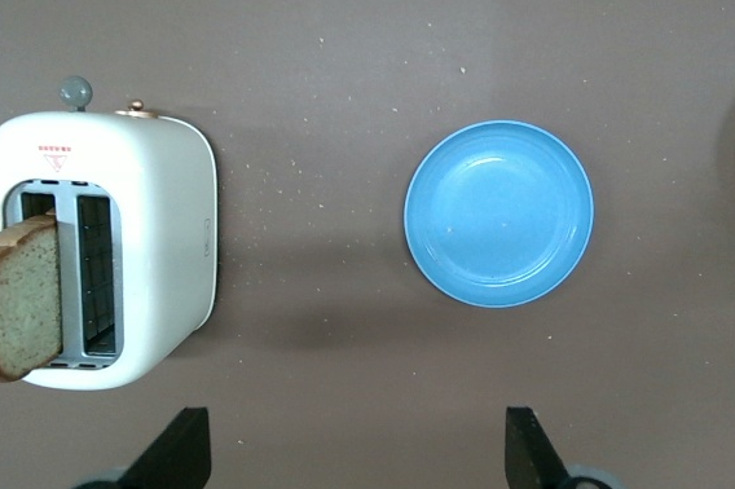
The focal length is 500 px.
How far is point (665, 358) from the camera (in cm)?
58.1
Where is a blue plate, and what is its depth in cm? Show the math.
Position in the image: (500, 202)
Opposite edges: (431, 281), (565, 146)
Span in pixels = √((565 − 431)² + (281 − 146)²) = 190 px
Actual span ≈ 19.8 cm
Depth = focal length × actual span ÷ span in pixels = 500 × 19.8 ÷ 190 = 52.1 cm
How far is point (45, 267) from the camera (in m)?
0.375
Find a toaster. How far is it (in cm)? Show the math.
Position in the image: (126, 177)
Opposite edges: (99, 113), (99, 388)
Span in pixels = 388 − 113 = 275 px
Actual span ≈ 21.8 cm
Depth = focal length × actual span ÷ span in pixels = 500 × 21.8 ÷ 275 = 39.6 cm
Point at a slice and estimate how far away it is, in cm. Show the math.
Position in the image: (17, 312)
Opposite edges: (17, 224), (17, 378)
Span in pixels = 378 − 224 = 154 px
Actual span ≈ 10.8 cm
Depth = focal length × actual span ÷ span in pixels = 500 × 10.8 ÷ 154 = 35.1 cm
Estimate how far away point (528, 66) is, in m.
0.523
